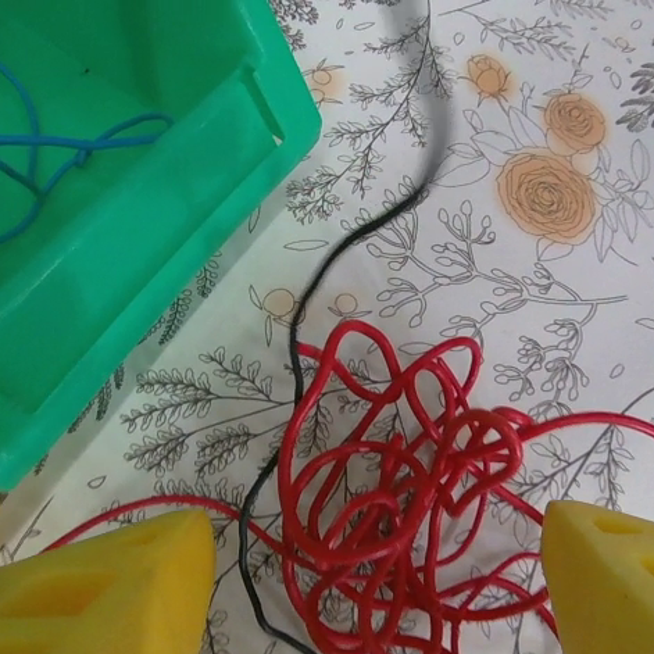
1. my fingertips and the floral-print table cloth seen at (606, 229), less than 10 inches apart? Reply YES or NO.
YES.
